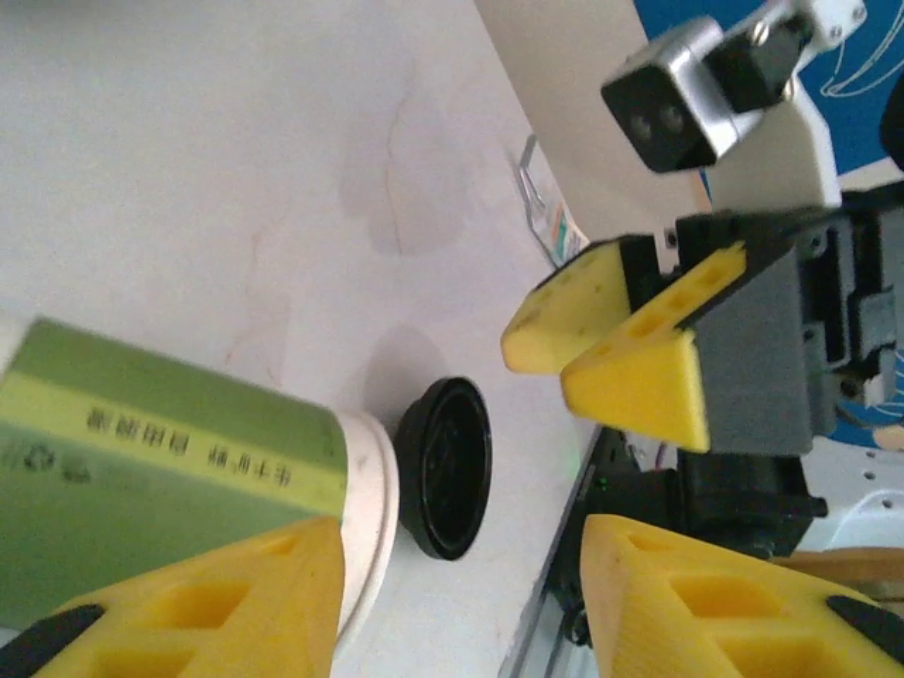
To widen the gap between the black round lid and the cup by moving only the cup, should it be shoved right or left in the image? left
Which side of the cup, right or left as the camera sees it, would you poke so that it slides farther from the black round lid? right
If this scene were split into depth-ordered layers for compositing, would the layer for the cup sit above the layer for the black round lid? yes
